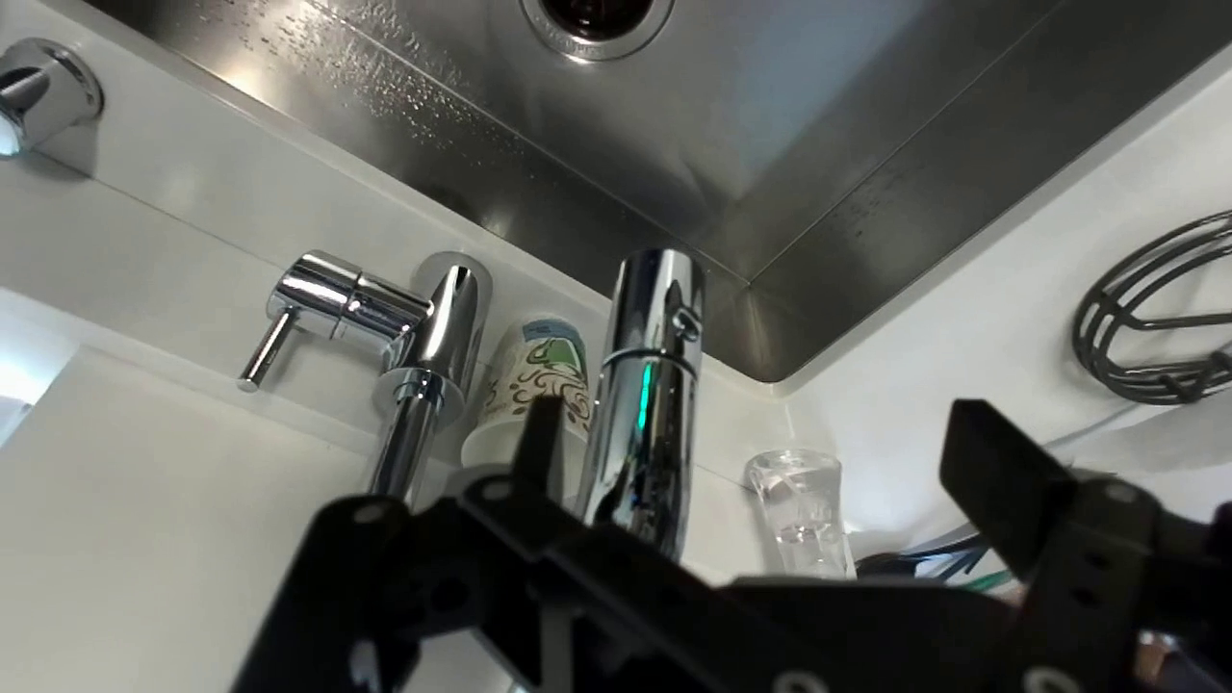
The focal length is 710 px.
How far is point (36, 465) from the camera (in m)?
0.36
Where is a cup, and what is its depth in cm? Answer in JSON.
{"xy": [541, 352], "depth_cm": 48.5}
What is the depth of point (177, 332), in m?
0.42
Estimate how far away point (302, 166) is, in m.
0.44
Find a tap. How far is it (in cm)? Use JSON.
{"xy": [639, 446], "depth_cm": 17.9}
